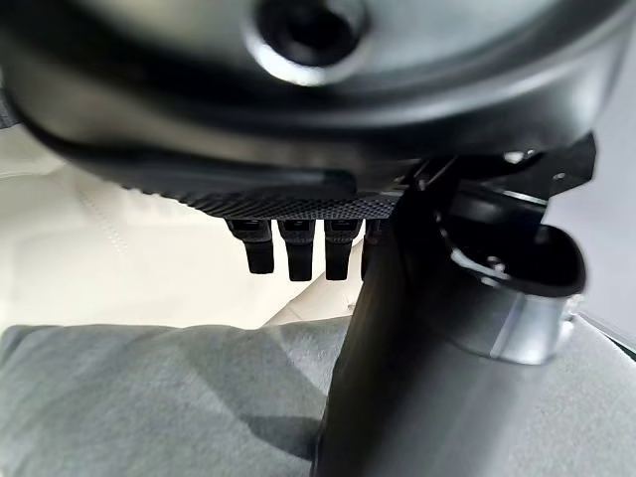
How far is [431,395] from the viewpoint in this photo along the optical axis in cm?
6.7

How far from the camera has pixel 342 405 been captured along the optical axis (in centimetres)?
9.3

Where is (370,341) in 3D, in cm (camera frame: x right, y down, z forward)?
(1.0, 2.4, 7.8)

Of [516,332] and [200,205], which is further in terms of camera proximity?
[200,205]

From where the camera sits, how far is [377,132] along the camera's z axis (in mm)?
52

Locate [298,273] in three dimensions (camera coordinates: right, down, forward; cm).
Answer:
(-1.9, 1.3, 16.6)

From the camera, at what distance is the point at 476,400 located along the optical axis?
0.212 ft

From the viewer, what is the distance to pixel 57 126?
51 mm

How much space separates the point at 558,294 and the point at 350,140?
4.8cm

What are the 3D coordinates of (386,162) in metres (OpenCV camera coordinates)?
(0.011, -0.018, 0.061)

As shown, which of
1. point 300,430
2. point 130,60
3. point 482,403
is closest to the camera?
point 130,60

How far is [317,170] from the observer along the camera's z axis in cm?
6.3

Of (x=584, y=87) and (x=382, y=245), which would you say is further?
(x=382, y=245)

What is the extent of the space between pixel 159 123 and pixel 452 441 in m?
0.090

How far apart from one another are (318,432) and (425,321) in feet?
0.367

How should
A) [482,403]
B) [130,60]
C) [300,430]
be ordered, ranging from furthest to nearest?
[300,430] > [482,403] > [130,60]

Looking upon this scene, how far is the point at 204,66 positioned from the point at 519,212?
0.211 ft

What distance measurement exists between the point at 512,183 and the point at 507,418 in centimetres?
5.2

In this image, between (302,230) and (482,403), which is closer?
(482,403)

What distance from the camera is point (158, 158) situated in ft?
0.187

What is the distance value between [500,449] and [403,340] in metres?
0.038

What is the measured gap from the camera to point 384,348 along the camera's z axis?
0.239 ft

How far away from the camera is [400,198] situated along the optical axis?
0.246 ft
